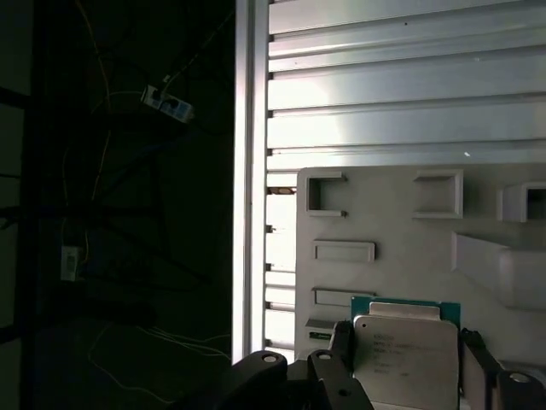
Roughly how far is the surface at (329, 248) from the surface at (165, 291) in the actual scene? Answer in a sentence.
The straight-line distance between the surface at (329, 248) and the surface at (165, 291) is 1.123m.

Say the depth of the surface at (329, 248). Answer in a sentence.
The depth of the surface at (329, 248) is 0.317m.

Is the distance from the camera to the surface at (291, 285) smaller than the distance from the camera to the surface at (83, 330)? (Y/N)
Y

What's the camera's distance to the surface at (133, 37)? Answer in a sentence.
Looking through the camera, the surface at (133, 37) is about 1.352m away.

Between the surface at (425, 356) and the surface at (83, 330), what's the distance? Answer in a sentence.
The actual distance between the surface at (425, 356) and the surface at (83, 330) is close to 1.577m.

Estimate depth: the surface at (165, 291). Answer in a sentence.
Looking through the camera, the surface at (165, 291) is about 1.303m away.

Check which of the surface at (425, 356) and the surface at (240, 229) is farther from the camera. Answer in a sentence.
When the surface at (425, 356) and the surface at (240, 229) are compared by camera distance, the farther is the surface at (240, 229).

